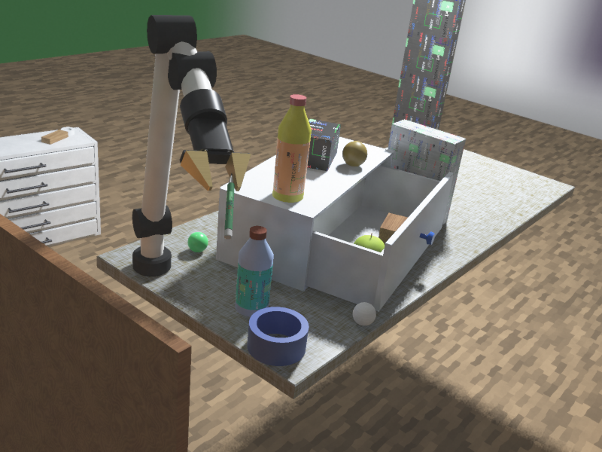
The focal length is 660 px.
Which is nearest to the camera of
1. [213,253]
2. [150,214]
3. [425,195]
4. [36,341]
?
[36,341]

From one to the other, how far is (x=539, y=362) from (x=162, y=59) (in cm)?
205.3

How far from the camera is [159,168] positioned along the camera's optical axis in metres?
1.165

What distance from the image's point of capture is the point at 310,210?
4.111 ft

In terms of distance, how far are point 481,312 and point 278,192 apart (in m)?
1.806

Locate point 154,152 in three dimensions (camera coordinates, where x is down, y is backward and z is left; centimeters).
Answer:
(-12.7, -114.2, 25.2)

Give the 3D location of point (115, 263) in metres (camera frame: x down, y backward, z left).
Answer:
(0.074, -1.319, 0.369)

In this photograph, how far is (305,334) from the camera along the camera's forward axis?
109.6cm

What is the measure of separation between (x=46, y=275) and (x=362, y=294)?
0.574m

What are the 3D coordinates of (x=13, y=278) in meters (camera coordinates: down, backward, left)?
(0.080, -1.012, 0.439)

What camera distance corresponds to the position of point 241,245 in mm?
1327

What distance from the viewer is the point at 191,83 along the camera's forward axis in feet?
3.262

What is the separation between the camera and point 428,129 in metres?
1.580

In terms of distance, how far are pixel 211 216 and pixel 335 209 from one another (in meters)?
0.293

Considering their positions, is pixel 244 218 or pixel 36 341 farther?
pixel 244 218

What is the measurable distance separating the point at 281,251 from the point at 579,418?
5.058 feet

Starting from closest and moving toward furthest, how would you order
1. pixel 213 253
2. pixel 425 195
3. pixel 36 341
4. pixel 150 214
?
pixel 36 341 → pixel 150 214 → pixel 213 253 → pixel 425 195

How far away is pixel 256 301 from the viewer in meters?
1.192

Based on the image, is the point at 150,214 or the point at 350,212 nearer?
the point at 150,214

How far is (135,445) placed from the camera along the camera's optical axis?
91.1 cm

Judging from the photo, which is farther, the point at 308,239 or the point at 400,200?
the point at 400,200

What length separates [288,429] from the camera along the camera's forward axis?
6.882 ft

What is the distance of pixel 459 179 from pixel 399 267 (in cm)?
70.1
